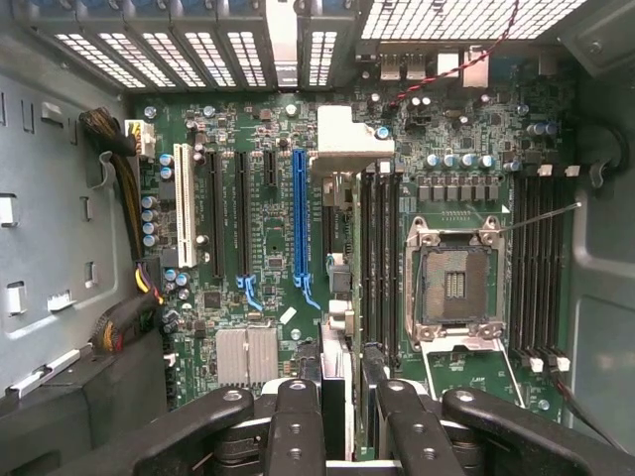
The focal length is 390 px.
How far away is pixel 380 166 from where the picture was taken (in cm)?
27.1

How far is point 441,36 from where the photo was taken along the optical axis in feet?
0.789

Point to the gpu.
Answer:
(334,366)

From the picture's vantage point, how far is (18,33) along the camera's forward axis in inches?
6.82

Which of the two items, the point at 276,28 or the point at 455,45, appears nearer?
the point at 276,28

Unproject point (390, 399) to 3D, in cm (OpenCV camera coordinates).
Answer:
(2.0, 4.1, 10.3)

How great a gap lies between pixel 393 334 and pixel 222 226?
5.91 inches

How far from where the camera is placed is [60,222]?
0.200 metres

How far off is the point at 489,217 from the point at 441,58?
0.119 metres

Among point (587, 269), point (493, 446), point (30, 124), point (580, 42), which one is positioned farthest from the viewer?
point (587, 269)

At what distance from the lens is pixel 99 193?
0.241m

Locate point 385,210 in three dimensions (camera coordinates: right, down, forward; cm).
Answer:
(5.0, -2.4, 28.6)

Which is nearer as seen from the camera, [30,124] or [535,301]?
[30,124]

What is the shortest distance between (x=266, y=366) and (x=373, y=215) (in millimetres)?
137

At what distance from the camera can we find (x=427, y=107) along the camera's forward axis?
10.99 inches

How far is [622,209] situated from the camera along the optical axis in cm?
25.6

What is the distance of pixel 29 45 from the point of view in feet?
0.590

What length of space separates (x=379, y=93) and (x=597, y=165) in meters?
0.162
